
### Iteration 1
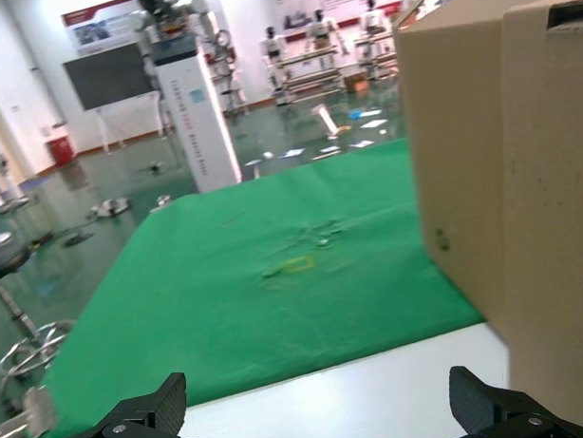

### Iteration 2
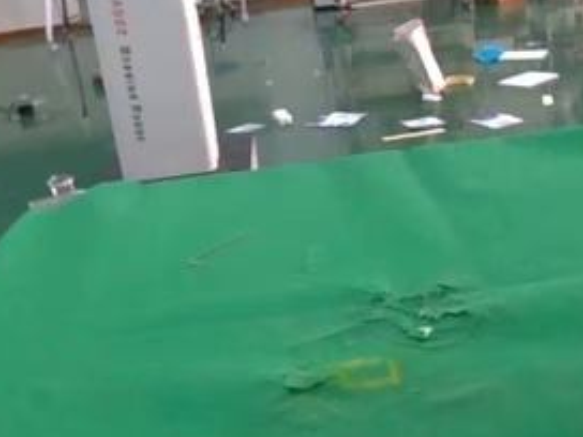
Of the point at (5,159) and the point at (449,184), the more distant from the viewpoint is the point at (5,159).
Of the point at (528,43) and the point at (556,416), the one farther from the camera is the point at (528,43).
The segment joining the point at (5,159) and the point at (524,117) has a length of 197 cm.
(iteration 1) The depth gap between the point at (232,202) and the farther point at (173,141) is 402 cm.
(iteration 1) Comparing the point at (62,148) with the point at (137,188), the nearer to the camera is the point at (137,188).
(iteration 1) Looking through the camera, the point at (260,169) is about 301 cm away.
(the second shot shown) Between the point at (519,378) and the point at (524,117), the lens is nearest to the point at (519,378).
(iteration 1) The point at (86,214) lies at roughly 302 cm from the camera.
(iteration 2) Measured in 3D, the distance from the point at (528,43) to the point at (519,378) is 377 cm.
